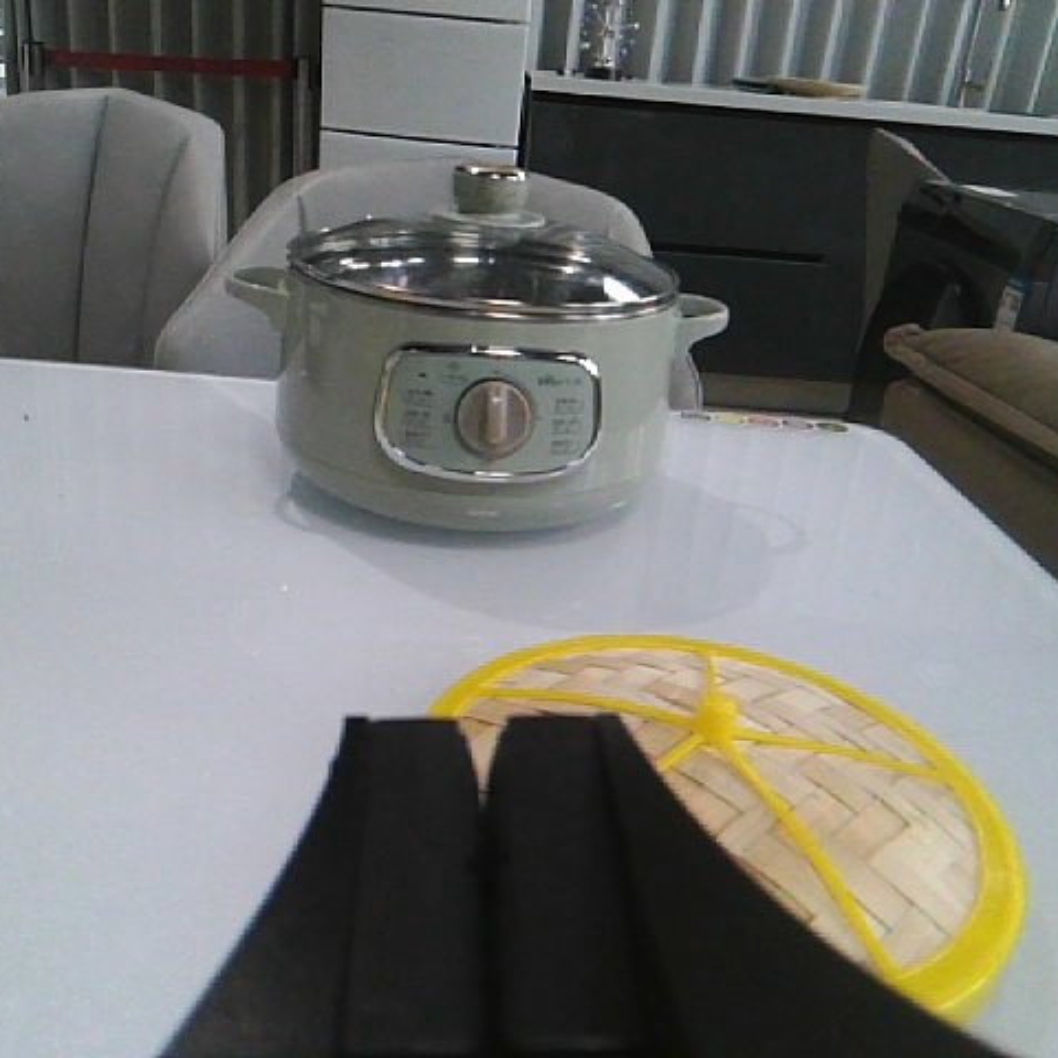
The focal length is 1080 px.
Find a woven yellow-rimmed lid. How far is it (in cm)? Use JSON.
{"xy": [838, 803], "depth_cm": 37.7}
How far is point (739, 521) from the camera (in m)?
0.691
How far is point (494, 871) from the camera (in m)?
0.092
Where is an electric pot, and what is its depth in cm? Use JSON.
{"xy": [481, 353], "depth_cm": 56.0}
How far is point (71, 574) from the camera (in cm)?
55.2
